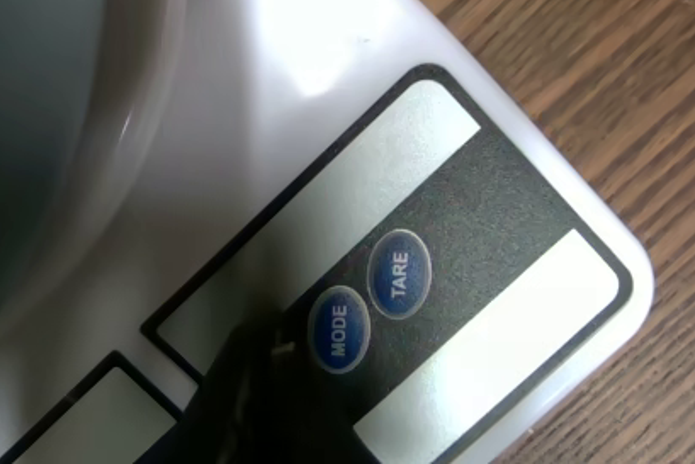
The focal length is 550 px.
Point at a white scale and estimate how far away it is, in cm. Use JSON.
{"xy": [328, 133], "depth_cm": 9.2}
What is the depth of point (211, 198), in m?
0.094
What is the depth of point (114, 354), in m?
0.096
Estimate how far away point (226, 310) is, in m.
0.095
